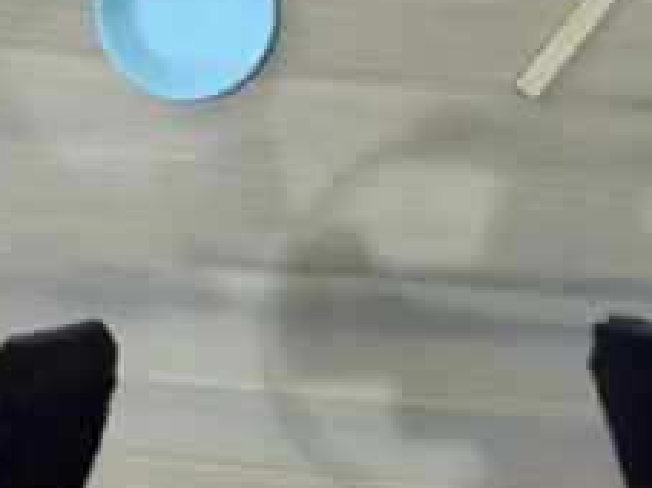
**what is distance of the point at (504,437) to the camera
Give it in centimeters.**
That's 48.6 cm.

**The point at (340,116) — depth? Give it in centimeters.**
Approximately 47.7 cm.

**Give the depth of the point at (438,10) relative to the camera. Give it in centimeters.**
Depth: 47.2 cm.

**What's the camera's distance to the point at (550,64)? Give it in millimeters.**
It's 470 mm away.

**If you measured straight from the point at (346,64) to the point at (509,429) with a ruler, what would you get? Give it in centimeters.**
About 18.4 cm apart.

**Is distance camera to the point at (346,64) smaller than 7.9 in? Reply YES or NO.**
NO

